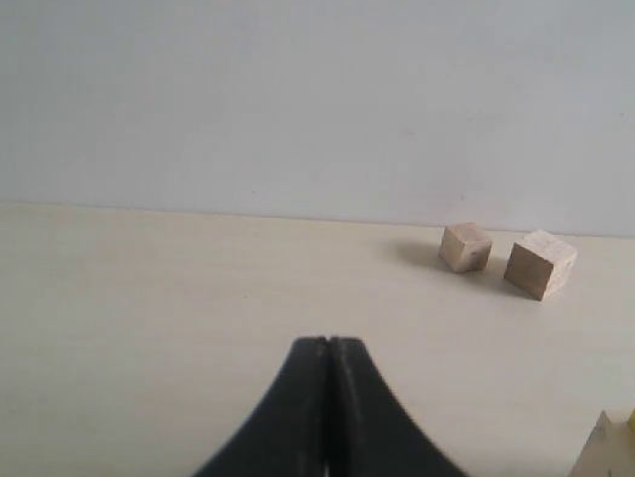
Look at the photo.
Looking at the picture, what's the actual width of the small wood cube at [541, 258]? -> about 6.7 cm
